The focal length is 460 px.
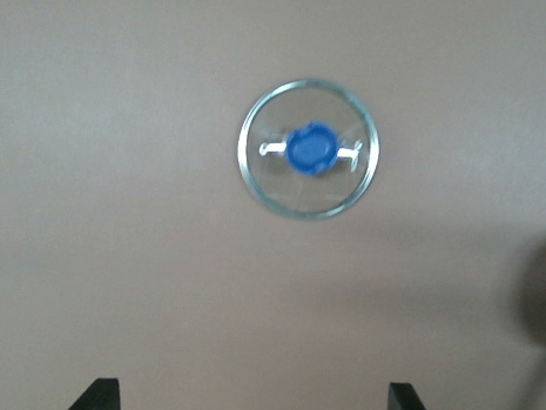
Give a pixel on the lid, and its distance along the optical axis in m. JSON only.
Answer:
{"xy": [309, 149], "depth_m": 0.525}

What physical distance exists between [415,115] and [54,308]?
52.5 cm

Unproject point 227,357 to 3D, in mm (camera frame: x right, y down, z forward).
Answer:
(-61, 204, 595)

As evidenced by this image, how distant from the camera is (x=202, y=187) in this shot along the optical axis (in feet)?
1.90

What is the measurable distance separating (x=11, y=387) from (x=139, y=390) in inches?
6.76

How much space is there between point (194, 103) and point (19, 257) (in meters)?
0.30

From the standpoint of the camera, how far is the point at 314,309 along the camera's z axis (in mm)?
591

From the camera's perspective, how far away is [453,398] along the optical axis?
599 mm

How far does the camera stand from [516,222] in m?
0.58

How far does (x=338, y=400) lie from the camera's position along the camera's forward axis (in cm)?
59.9

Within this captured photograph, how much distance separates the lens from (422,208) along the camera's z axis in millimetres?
582

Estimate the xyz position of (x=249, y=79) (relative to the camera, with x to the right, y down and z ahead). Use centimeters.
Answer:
(-2.9, -15.3, 57.1)

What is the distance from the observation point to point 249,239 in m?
0.58

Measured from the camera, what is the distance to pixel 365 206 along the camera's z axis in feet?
1.91

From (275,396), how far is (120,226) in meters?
0.30
